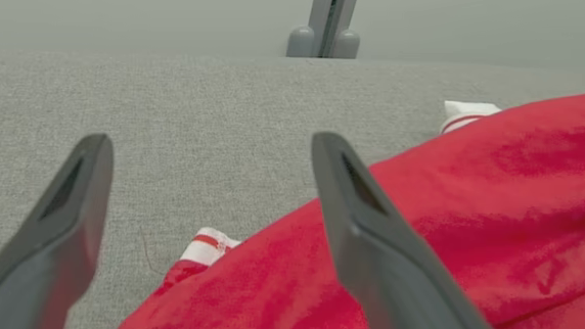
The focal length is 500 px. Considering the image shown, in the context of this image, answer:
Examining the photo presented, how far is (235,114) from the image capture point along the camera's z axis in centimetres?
34.2

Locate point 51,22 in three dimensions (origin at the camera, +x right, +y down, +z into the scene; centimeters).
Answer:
(-34.3, -20.2, 66.4)

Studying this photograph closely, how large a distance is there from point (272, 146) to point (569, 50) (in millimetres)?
774

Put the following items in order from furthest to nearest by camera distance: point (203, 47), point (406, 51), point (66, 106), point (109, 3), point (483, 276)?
point (406, 51), point (203, 47), point (109, 3), point (66, 106), point (483, 276)

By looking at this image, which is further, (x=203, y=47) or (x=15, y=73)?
(x=203, y=47)

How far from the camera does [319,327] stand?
0.652 ft

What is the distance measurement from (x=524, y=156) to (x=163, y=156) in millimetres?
190

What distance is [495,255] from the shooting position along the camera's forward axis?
0.235 metres

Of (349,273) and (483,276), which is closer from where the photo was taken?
(349,273)

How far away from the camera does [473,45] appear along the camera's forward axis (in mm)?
847

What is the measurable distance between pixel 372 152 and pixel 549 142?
0.103m

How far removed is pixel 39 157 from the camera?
0.894 feet

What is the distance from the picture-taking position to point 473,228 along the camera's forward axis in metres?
0.230

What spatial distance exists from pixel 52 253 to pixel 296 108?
0.295 meters

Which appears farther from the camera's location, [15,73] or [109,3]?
[109,3]

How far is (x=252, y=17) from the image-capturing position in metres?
0.731

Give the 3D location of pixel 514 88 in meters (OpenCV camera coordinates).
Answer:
(0.191, -0.067, 0.455)

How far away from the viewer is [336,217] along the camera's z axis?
0.090m

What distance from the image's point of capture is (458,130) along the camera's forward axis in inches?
10.18

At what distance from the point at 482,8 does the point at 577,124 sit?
60.4 centimetres

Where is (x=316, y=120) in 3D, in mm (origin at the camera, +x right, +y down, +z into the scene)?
(16, -31, 351)

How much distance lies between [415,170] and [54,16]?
61.1cm

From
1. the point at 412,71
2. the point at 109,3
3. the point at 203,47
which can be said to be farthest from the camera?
the point at 203,47
